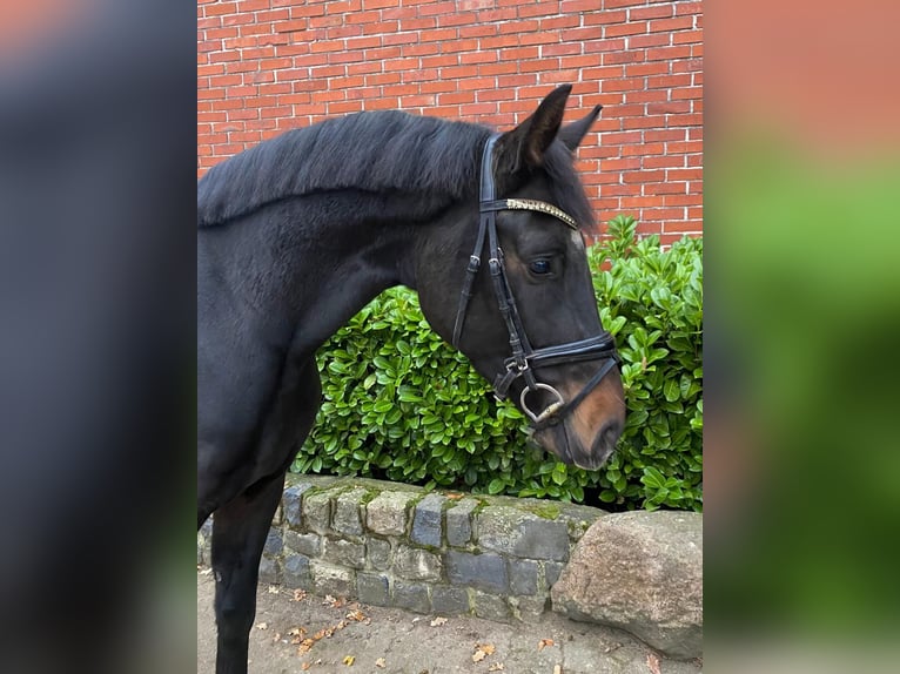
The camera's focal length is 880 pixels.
- How far from the black leather bridle at (511, 312) is the cobblestone block at (523, 533)? No need to be exact.
- 1.0 m
- Measure the width of the black leather bridle from the image. No need to be exact.
- 0.3 m
- Please estimate the real-world length of the black leather bridle, taking its longest visible dimension. No need to be exact.
- 0.5 m
- Need the closer of the black leather bridle and the large rock to the camera.
- The black leather bridle
- The cobblestone block at (523, 533) is how far from the camera? No need to be exact.
- 2.4 m
